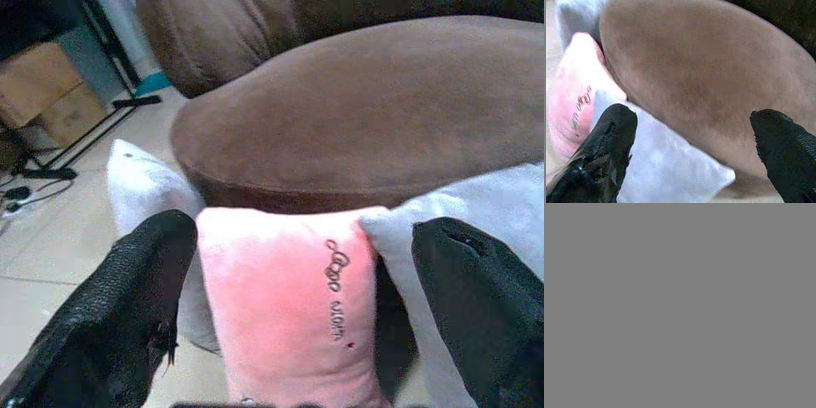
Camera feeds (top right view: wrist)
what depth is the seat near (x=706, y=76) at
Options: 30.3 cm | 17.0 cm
30.3 cm

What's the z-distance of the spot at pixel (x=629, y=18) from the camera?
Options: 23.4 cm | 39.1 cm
39.1 cm

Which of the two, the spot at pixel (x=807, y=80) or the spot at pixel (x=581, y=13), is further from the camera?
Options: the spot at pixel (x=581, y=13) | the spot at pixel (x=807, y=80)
the spot at pixel (x=581, y=13)

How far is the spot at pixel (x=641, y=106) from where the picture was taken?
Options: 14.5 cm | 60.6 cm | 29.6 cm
29.6 cm

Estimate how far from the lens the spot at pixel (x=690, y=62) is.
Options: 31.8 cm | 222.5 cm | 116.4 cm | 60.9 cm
31.8 cm

